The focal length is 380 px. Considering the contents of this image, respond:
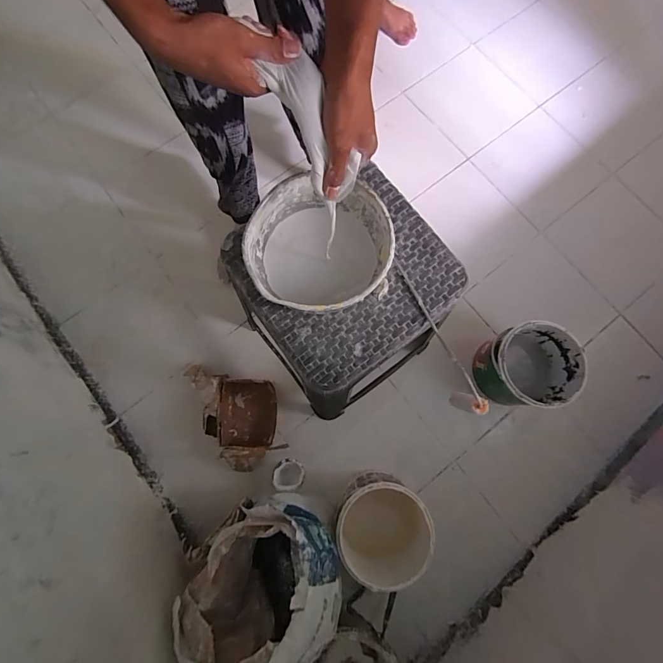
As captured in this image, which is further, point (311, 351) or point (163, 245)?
point (163, 245)

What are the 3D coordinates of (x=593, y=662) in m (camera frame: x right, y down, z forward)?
(0.403, 0.505, 0.604)

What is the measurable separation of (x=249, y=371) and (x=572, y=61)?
1.456m

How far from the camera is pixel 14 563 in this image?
508 millimetres

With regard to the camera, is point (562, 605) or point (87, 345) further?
point (87, 345)

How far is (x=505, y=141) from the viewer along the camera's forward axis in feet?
3.711

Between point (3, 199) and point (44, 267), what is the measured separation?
0.848ft

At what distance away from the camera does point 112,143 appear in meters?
1.150

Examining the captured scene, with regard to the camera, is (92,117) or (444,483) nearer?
(444,483)

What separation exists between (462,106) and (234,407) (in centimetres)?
116.0

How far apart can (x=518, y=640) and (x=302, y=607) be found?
467 mm

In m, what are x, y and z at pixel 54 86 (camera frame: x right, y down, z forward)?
(-0.914, -0.813, 1.208)

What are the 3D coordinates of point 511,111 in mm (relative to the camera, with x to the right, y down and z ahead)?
(579, -710, 1168)

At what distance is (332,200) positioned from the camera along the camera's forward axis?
1.411 feet

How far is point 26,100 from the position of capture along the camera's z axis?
3.899ft

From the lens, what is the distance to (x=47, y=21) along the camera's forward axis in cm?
123.9

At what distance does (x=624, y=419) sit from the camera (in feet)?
3.079

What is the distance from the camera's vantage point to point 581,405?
0.934 metres

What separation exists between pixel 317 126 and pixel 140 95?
1.131 m

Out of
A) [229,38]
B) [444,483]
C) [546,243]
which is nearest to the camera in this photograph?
[229,38]

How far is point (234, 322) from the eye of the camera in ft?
3.362

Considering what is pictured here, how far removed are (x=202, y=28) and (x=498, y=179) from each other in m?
1.017

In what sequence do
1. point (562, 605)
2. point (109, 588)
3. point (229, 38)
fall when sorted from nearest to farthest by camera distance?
point (229, 38), point (109, 588), point (562, 605)
